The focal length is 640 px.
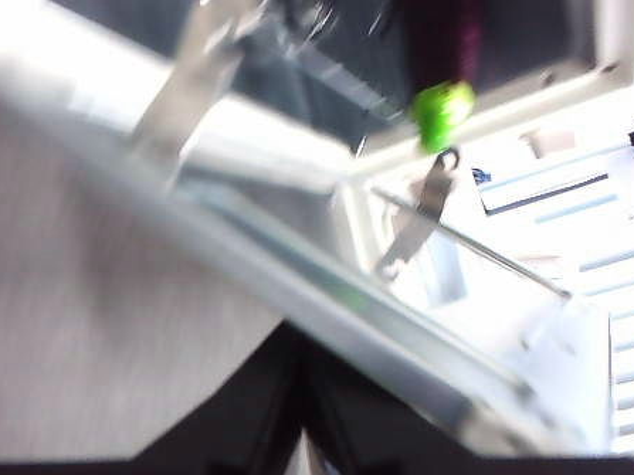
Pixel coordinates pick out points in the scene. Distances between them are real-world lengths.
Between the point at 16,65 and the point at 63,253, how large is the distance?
8.3 cm

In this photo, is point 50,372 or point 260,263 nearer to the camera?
point 260,263

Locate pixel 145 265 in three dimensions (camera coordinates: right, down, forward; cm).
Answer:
(-7.2, 1.2, 27.1)

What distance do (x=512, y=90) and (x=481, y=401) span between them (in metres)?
0.287

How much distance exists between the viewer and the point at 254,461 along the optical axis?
0.263 ft

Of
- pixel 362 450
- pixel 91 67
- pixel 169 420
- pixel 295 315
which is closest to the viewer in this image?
pixel 362 450

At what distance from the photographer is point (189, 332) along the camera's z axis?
284mm

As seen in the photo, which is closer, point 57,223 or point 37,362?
point 37,362

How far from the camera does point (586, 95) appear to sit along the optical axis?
346mm

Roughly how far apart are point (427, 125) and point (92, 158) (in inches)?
9.13

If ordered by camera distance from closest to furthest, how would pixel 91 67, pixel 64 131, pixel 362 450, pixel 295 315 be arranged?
1. pixel 362 450
2. pixel 295 315
3. pixel 64 131
4. pixel 91 67

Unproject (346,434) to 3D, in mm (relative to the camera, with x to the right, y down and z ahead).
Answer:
(4, 26, 85)

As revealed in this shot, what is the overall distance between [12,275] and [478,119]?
25.8 cm

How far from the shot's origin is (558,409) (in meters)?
0.122

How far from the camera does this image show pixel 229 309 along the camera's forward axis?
317 mm

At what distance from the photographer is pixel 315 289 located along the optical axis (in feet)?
0.344

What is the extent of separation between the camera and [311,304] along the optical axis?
0.334ft

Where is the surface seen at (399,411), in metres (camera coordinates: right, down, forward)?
(0.011, 0.024, 0.091)

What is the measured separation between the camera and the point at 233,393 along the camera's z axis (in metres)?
0.097

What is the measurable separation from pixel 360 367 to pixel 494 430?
0.067ft

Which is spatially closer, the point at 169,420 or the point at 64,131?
the point at 64,131

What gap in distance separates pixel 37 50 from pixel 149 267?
115mm

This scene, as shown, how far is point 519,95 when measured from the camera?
0.346m
